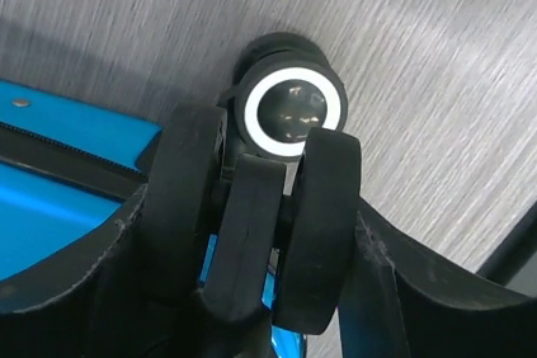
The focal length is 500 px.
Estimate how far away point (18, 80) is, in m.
0.303
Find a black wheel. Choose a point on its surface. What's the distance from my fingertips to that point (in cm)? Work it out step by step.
Where the fingertips would meet: pixel (249, 190), depth ≈ 14.9 cm
Black wheel: pixel (316, 254), depth ≈ 11.1 cm
Ahead = object depth - fingertip depth = 11.1 - 14.9 = -3.8 cm
Right of the fingertips ≈ 1.6 cm
Down from the fingertips ≈ 1.0 cm
Distance = √(ahead² + right² + down²) = √((-3.8)² + 1.6² + 1.0²) = 4.2 cm
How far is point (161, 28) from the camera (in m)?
0.280
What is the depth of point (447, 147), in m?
0.286
